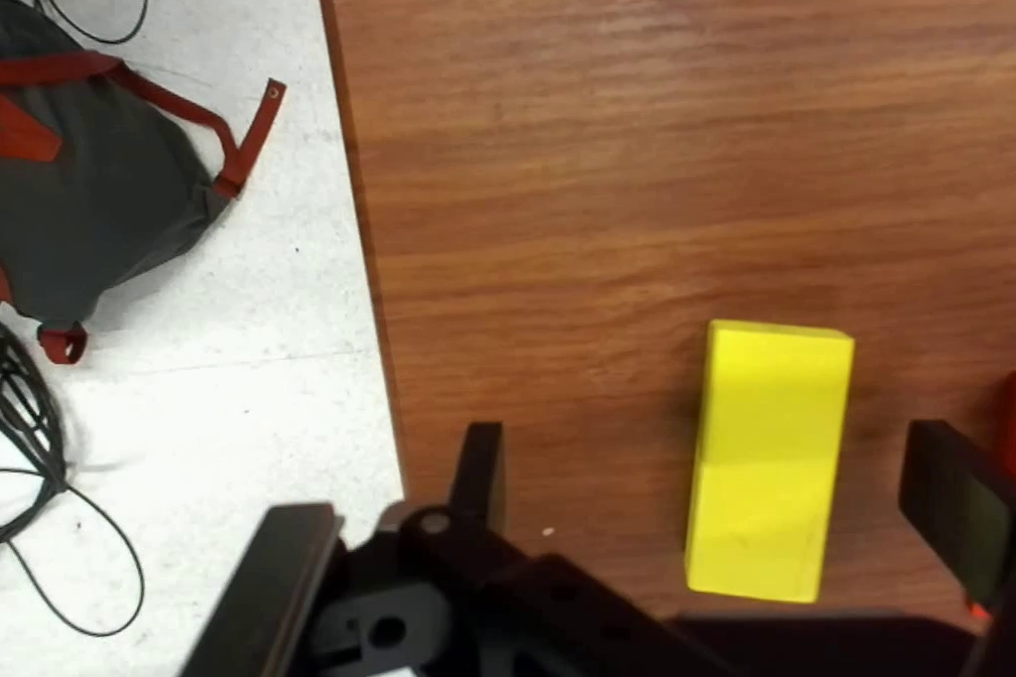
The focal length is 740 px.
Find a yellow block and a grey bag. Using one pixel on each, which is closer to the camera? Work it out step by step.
Yellow block: at (777, 376), depth: about 15.2 cm
Grey bag: at (83, 197), depth: about 78.3 cm
Comparison: 15.2 < 78.3
Closer: yellow block
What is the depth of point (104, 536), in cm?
105.1
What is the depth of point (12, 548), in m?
1.07
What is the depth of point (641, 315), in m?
0.17
